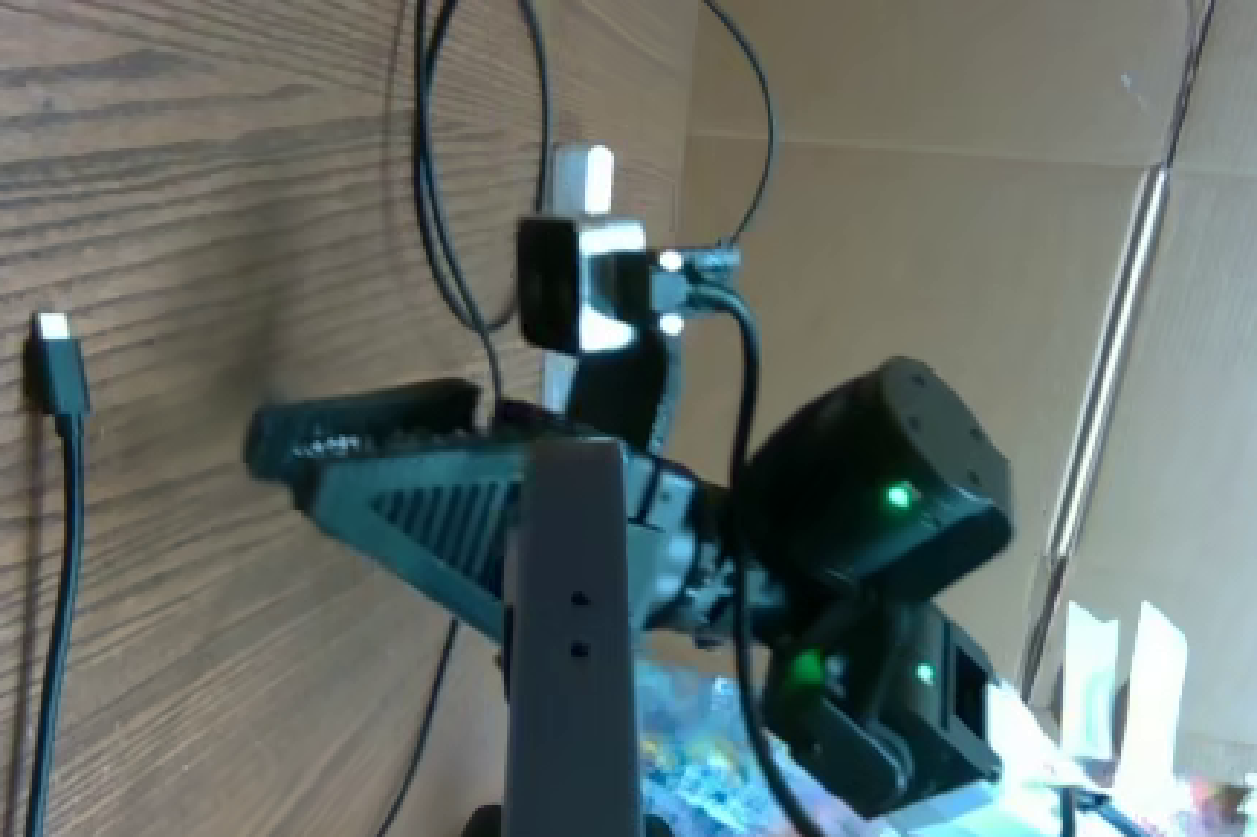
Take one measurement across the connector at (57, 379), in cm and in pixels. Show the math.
True size ~ 2.8 cm
Opposite edges: (57, 314), (57, 418)
Apparent size = 418 - 314 = 104 px
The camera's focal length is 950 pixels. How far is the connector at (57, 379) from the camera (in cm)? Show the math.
Distance from the camera = focal length * true size / apparent size = 950 * 2.8 / 104 = 25.6 cm
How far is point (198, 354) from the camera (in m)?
0.31
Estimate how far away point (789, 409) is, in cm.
100.8
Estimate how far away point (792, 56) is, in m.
0.91
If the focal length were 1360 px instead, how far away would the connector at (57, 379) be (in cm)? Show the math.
Distance from the camera = focal length * true size / apparent size = 1360 * 2.8 / 104 = 36.6 cm
